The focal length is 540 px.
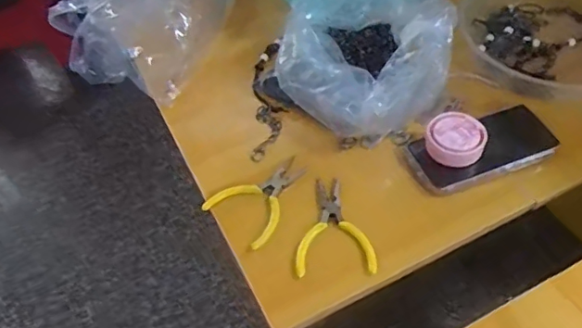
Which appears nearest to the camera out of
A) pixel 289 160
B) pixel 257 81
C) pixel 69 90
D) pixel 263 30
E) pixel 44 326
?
pixel 289 160

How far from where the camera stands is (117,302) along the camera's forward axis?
3.401 feet

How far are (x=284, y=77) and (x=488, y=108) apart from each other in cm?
24.0

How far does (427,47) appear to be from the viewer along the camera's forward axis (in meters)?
0.560

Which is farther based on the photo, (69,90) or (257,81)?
(69,90)

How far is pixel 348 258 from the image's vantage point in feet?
1.692

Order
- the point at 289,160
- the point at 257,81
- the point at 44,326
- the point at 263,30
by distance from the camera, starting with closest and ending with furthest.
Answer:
the point at 289,160, the point at 257,81, the point at 263,30, the point at 44,326

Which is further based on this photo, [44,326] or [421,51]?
[44,326]

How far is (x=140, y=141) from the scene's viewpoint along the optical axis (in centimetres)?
127.0

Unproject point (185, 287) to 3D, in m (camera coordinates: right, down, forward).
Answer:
(-0.202, 0.238, 1.042)

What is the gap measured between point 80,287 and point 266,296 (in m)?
0.689

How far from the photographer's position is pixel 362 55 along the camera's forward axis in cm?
65.9

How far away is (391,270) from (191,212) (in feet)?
2.351

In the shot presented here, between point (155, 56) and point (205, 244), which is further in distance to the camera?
point (205, 244)

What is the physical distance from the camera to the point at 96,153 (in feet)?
4.118

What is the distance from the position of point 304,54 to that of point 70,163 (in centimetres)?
83.6

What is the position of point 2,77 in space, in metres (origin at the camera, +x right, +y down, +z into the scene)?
(-0.757, -0.227, 1.420)

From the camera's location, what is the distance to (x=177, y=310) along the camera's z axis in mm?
1014

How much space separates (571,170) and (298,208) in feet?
0.954

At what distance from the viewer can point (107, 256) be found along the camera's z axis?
3.610 ft

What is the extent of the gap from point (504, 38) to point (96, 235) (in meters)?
0.861

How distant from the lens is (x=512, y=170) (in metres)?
0.563

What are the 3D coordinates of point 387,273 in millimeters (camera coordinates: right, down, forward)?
(90, 102, 504)
